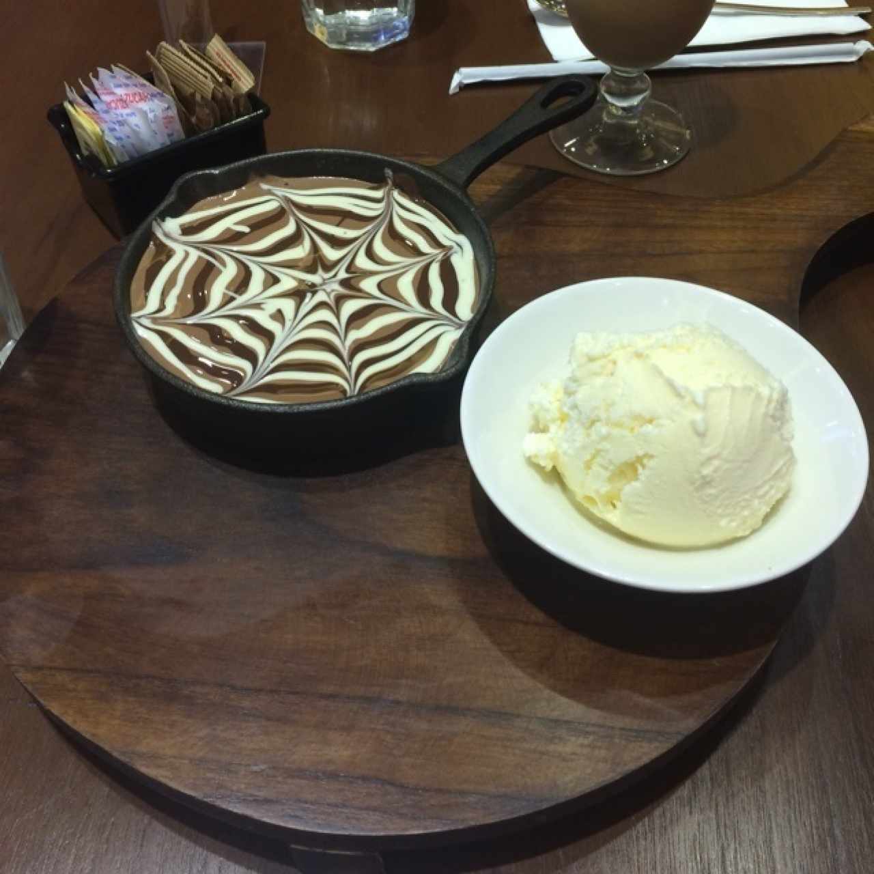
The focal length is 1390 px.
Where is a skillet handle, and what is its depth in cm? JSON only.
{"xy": [521, 127], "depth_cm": 64.7}
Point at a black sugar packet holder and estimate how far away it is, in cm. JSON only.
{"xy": [158, 165], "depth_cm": 66.3}
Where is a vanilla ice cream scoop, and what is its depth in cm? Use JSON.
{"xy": [668, 434], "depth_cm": 51.0}
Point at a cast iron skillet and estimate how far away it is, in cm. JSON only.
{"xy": [370, 171], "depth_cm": 64.7}
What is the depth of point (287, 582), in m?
0.530
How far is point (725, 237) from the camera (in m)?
0.656
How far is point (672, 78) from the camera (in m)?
0.787
